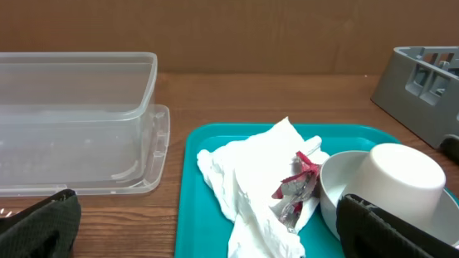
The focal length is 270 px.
Camera's-eye view: which sideways move, right or left, would risk hitting the cup?
right
If you sort the red foil packet at x=296, y=179 and the cup by negative x ascending, which is at index 0, the cup or the red foil packet at x=296, y=179?
the cup
